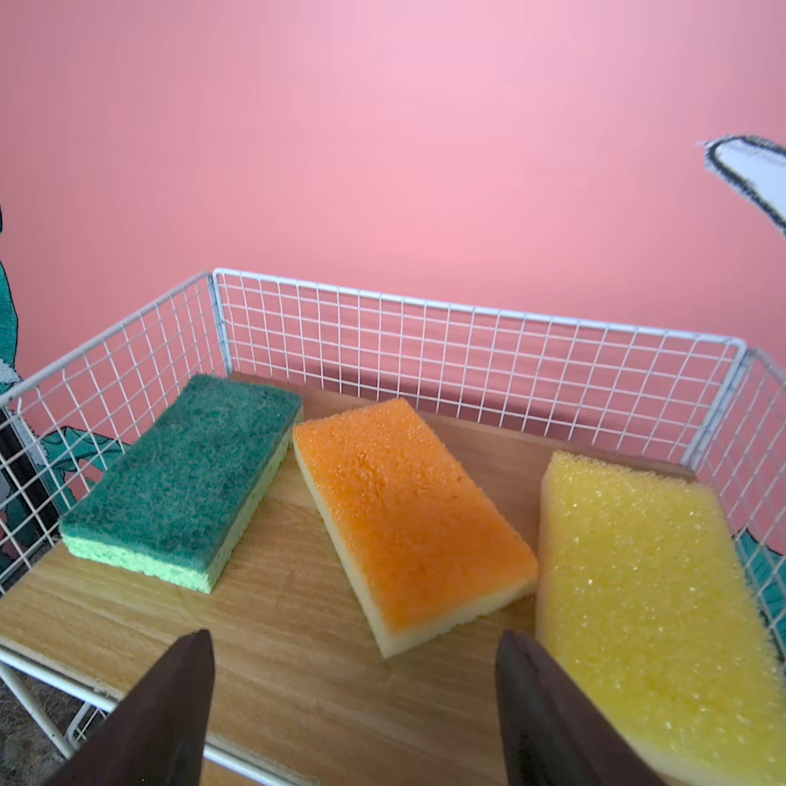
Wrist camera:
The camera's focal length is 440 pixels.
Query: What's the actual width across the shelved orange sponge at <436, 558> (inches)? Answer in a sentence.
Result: The span of the shelved orange sponge at <436, 558> from edge to edge is 2.7 inches.
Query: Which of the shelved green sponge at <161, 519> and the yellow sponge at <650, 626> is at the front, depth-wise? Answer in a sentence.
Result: Between the shelved green sponge at <161, 519> and the yellow sponge at <650, 626>, the one closer to the camera is the yellow sponge.
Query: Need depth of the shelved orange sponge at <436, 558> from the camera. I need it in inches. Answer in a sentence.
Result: The camera is separated from the shelved orange sponge at <436, 558> by 6.7 inches.
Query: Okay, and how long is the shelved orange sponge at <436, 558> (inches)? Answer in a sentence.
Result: The longest measurement of the shelved orange sponge at <436, 558> is around 4.4 inches.
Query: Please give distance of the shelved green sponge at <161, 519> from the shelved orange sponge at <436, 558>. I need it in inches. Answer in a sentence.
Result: As the crow flies, the shelved green sponge at <161, 519> to the shelved orange sponge at <436, 558> is 4.5 inches.
